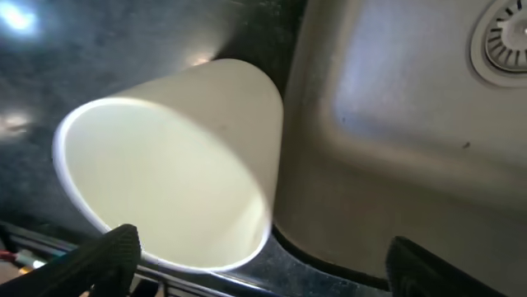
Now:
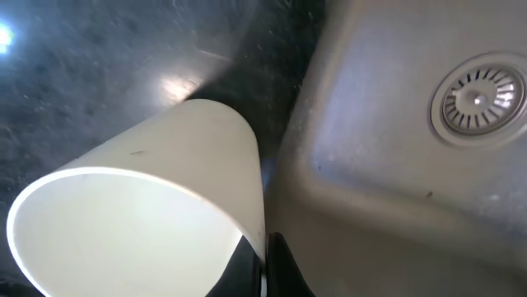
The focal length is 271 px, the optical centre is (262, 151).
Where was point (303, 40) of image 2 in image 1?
out of view
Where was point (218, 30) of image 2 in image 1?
out of view
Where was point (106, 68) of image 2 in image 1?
out of view
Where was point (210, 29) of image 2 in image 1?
out of view
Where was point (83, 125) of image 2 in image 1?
[94, 58]
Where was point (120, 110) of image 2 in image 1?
[126, 37]
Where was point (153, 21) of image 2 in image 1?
out of view
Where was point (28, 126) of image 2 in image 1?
[45, 64]
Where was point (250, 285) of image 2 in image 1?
on the gripper
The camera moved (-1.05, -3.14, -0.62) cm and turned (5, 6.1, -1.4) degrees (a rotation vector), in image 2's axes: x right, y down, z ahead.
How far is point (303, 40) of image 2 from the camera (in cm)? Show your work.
In image 1: out of view, so can't triangulate
Depth ≈ 13.0 cm
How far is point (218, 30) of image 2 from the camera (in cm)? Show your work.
In image 1: out of view, so can't triangulate
Depth ≈ 13.2 cm
